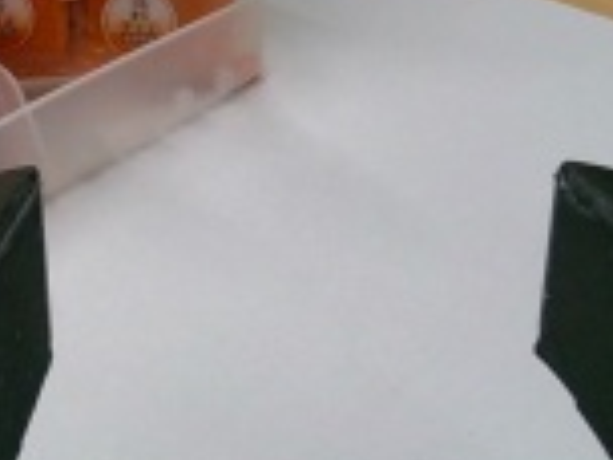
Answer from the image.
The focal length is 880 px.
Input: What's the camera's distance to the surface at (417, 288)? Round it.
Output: about 13 in
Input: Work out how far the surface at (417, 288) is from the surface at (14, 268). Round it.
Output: about 10 in
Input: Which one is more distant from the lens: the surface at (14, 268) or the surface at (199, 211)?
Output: the surface at (199, 211)
